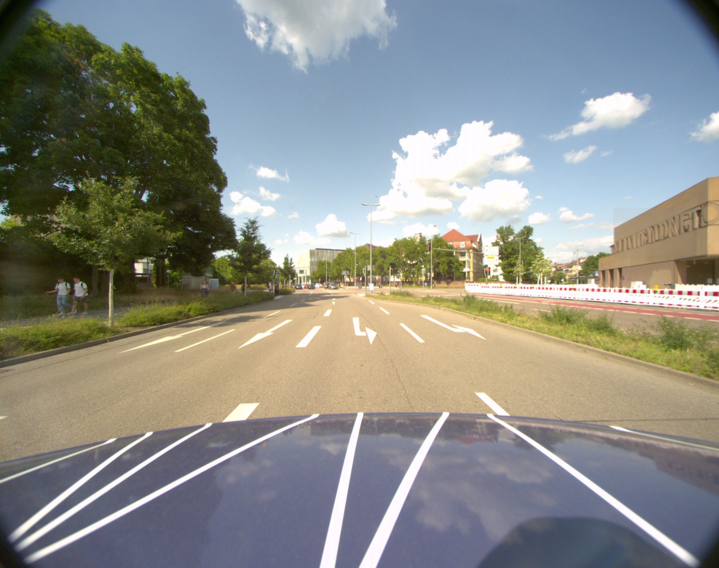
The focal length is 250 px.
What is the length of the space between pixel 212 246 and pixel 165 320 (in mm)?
16113

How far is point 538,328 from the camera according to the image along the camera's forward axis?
27.1 feet

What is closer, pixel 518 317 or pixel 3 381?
pixel 3 381

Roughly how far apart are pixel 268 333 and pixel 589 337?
9.59 m

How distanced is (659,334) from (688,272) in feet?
68.9

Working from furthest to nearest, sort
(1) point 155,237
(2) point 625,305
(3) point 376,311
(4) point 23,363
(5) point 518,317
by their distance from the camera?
(2) point 625,305
(3) point 376,311
(5) point 518,317
(1) point 155,237
(4) point 23,363

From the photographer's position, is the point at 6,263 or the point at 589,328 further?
the point at 6,263

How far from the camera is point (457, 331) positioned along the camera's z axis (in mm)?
8331

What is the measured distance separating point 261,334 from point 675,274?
28.0 meters

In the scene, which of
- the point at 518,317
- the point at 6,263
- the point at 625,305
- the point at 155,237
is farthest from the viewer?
the point at 6,263

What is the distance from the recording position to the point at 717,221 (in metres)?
15.0

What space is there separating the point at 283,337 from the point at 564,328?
352 inches

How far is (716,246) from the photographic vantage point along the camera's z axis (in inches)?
593

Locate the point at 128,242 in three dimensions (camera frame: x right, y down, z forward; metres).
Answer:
(-7.58, -1.44, 8.23)

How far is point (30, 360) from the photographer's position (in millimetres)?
5923

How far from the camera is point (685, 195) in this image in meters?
17.1

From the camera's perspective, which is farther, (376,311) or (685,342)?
(376,311)

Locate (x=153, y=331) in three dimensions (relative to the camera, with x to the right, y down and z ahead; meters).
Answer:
(-7.60, 1.64, 9.25)

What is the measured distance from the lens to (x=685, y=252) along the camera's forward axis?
1703cm

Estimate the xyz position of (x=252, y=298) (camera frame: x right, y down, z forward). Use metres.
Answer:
(-8.93, 0.93, 20.77)

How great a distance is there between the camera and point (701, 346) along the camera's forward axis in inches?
197

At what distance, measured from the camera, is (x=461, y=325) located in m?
9.47

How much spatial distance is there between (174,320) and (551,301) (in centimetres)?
2400
